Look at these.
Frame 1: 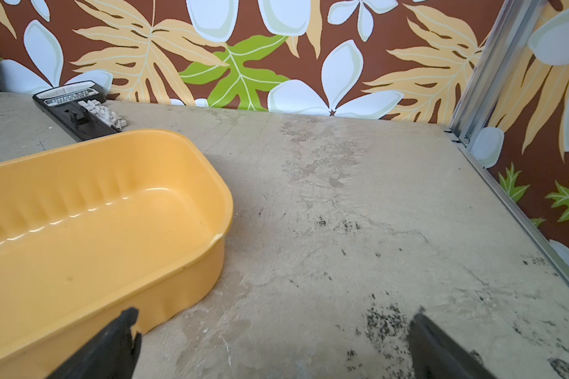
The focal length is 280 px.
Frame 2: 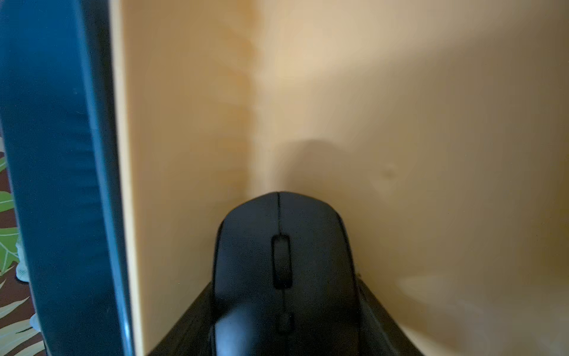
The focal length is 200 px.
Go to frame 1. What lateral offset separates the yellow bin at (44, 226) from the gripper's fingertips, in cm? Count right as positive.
-20.1
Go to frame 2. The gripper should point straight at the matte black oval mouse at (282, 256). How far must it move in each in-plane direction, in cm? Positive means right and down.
-0.1, -3.0
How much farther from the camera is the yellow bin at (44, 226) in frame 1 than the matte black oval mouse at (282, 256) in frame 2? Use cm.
17.5
